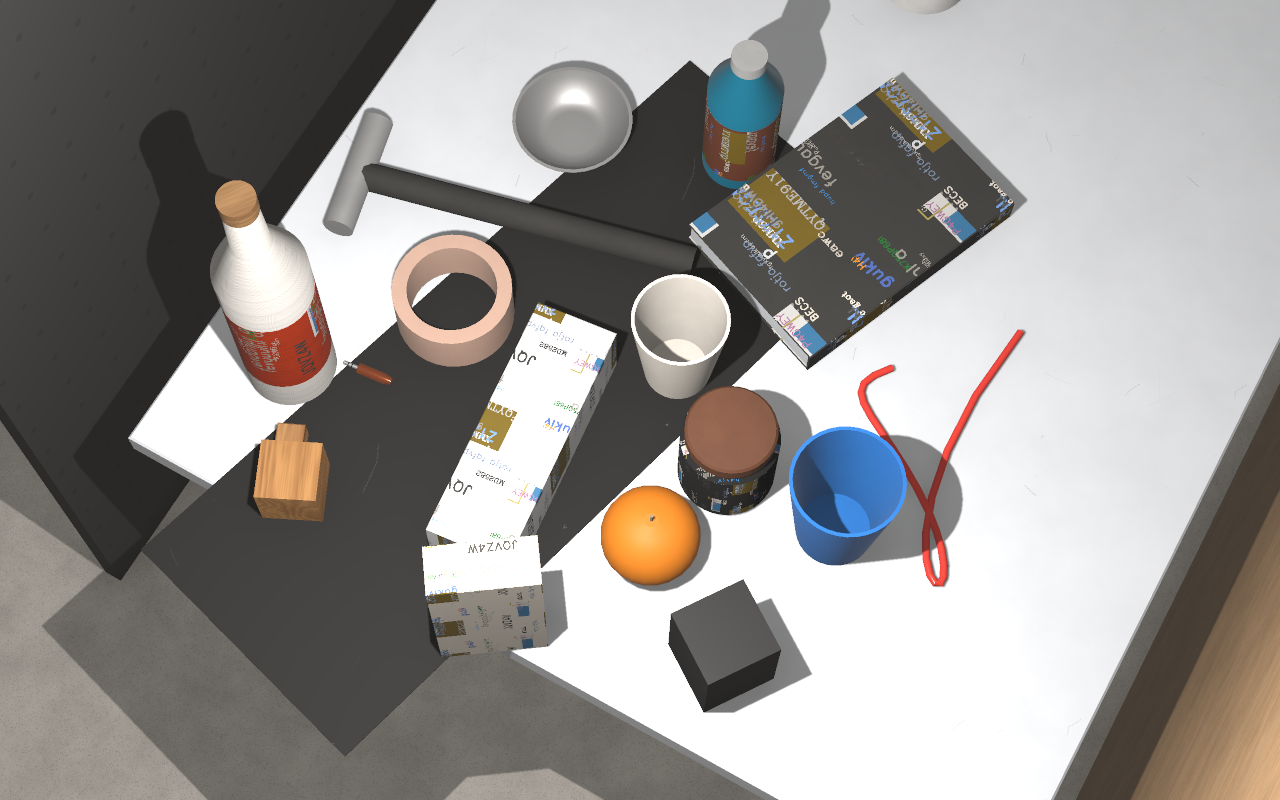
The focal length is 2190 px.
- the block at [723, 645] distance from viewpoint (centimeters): 168
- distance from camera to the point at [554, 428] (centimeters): 177
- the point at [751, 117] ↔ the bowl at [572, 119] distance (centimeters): 20
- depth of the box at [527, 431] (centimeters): 177
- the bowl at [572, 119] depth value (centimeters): 194
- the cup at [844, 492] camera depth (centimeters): 181
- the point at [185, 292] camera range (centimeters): 219
